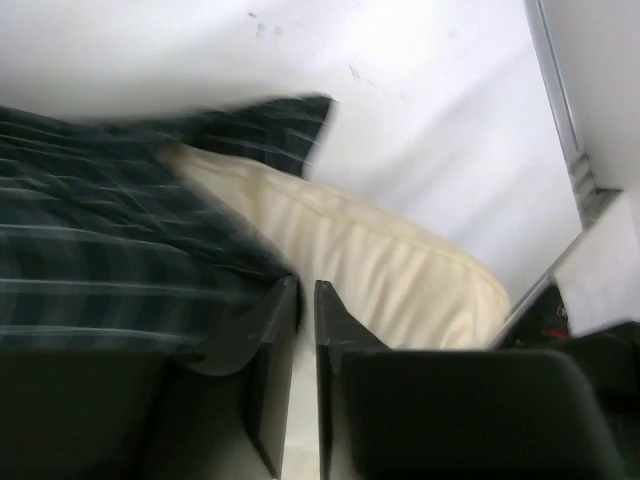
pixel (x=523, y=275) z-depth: 48 cm
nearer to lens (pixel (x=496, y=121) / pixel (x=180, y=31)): Pixel (x=180, y=31)
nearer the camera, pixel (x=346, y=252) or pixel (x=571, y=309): Pixel (x=346, y=252)
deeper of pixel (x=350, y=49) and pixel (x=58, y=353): Pixel (x=350, y=49)
